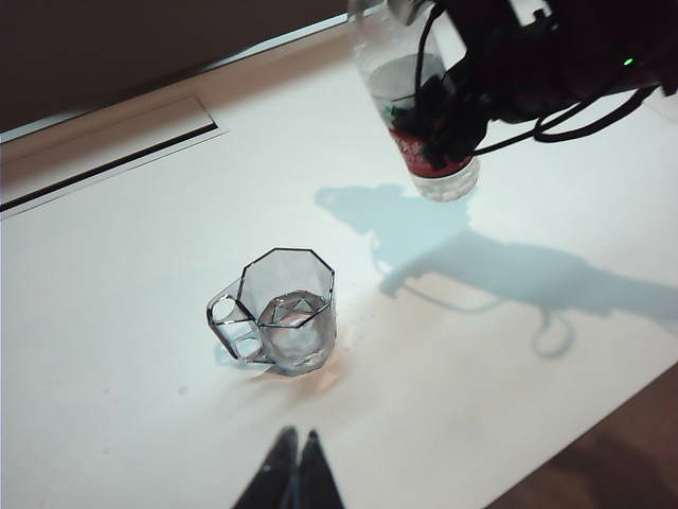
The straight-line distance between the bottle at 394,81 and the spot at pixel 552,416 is 31.2 cm.
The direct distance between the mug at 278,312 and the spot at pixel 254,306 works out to 5.1 cm.
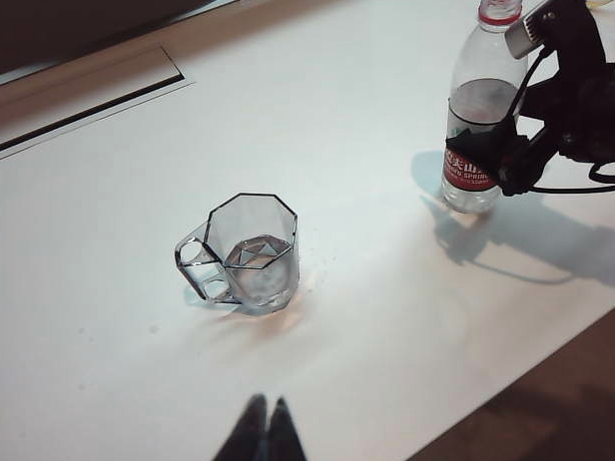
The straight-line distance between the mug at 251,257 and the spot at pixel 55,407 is 22.2 cm.
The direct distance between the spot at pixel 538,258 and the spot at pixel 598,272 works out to 5.7 cm.
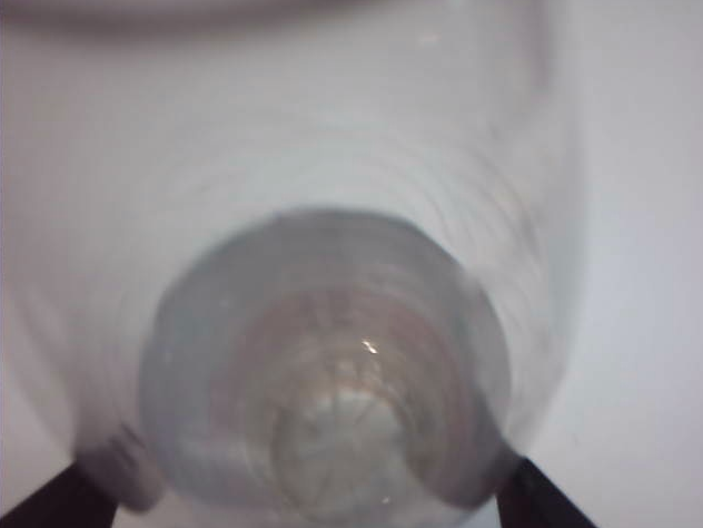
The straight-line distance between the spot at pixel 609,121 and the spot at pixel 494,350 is 15.2 cm.
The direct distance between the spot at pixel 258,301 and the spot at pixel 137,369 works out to 5.9 cm.
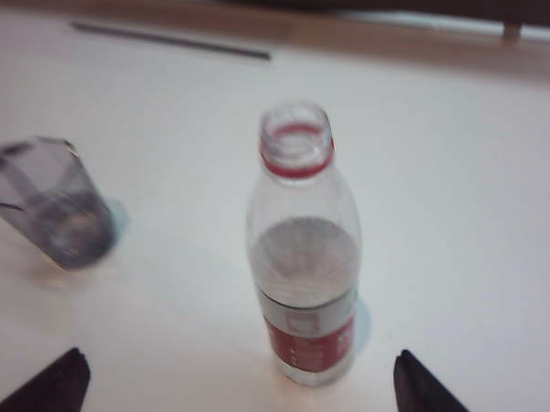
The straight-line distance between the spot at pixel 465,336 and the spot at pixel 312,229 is 21.9 cm.
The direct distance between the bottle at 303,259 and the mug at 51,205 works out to 24.7 cm.
